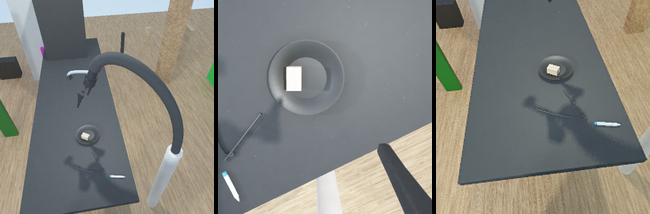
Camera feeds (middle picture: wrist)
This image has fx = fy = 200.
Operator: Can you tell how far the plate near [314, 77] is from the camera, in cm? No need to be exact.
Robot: around 41 centimetres
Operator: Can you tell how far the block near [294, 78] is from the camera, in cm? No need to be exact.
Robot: around 38 centimetres
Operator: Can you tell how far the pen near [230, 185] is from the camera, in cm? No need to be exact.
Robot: around 47 centimetres
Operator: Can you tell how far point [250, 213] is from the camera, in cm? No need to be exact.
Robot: around 154 centimetres
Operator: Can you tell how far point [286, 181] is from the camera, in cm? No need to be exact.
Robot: around 48 centimetres
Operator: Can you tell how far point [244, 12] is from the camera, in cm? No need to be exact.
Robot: around 37 centimetres
